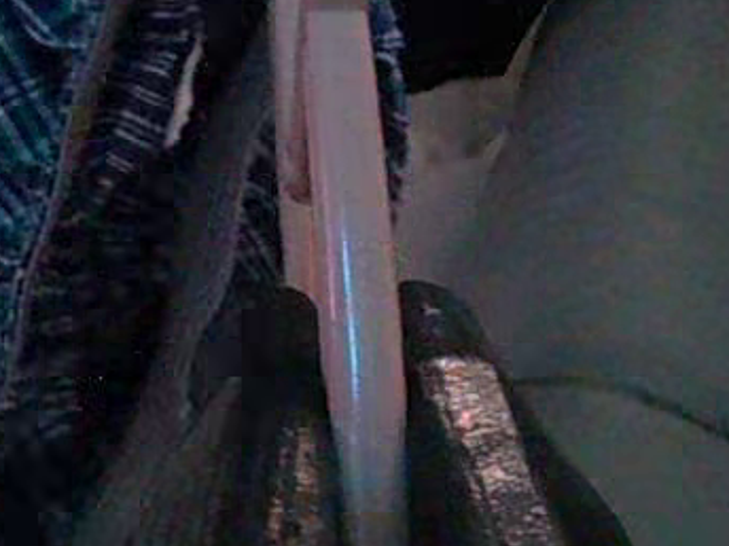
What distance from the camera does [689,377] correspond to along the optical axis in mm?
493

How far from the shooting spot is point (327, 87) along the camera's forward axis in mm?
81

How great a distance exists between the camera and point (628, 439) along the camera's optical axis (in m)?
0.464

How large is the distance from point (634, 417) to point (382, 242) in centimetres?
42.8

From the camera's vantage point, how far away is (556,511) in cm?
6.2

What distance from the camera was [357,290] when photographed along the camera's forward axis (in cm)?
7.3

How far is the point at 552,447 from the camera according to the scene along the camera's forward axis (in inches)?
2.64

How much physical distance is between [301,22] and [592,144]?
559mm

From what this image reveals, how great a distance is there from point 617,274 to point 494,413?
0.487 meters

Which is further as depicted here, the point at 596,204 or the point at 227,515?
the point at 596,204

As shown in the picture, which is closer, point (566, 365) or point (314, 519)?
point (314, 519)

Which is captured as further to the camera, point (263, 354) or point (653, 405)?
point (653, 405)

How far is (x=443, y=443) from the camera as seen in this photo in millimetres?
66

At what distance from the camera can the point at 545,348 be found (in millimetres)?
511

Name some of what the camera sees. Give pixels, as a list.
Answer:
- plaid cloth (85,189)

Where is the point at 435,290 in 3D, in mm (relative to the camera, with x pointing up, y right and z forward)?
(-2, 7, 82)

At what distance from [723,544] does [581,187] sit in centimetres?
24.5

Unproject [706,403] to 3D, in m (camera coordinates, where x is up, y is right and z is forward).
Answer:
(-0.071, 0.186, 0.489)
